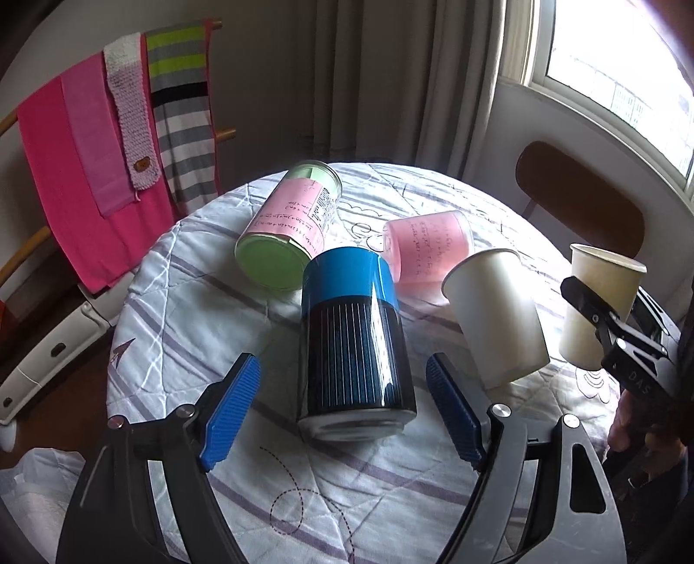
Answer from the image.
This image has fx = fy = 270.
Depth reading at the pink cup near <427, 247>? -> about 8.0 inches
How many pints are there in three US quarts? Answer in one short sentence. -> There are six pints in three US quarts.
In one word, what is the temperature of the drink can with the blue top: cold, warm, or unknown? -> Unknown
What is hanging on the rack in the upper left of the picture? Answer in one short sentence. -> Pink and striped textiles are hanging there.
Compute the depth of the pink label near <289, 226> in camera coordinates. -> about 7.4 inches
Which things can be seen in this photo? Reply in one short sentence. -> There are cans, cups, a quilted cloth on a table, hanging textiles, a chair, a curtain, a window and black grippers.
